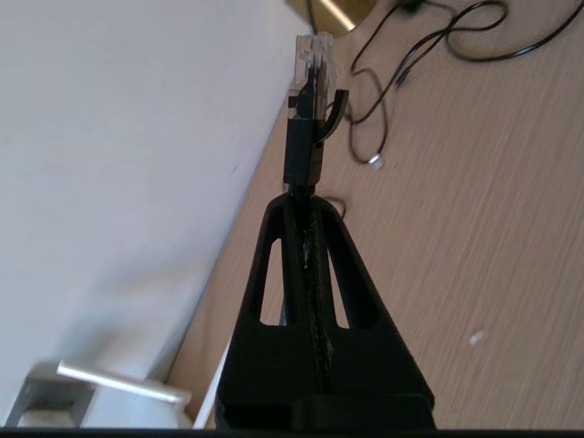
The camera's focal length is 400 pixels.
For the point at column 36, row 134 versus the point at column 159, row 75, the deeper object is the point at column 159, row 75.
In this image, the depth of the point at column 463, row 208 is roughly 36 cm.
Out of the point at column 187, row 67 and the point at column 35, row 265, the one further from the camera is the point at column 187, row 67.
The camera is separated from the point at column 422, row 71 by 45 cm.
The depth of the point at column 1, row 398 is 43 cm.
